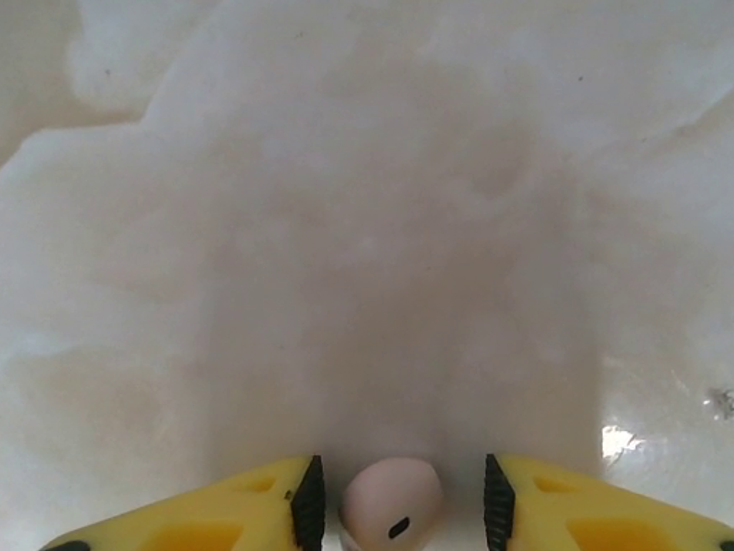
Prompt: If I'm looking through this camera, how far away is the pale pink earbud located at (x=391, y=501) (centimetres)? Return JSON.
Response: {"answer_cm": 8.7}

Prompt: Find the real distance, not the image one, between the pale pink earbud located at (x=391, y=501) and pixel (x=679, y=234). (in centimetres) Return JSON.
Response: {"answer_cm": 6.0}

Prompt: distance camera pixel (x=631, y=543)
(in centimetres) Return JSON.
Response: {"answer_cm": 6.9}

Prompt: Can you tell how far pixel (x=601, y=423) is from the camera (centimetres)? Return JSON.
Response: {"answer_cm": 8.8}

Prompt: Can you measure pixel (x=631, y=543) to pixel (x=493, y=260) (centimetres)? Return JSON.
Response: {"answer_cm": 4.2}

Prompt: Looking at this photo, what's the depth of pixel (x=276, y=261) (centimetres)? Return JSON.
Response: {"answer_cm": 8.9}

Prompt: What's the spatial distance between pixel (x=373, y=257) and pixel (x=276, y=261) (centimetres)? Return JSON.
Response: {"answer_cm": 1.5}

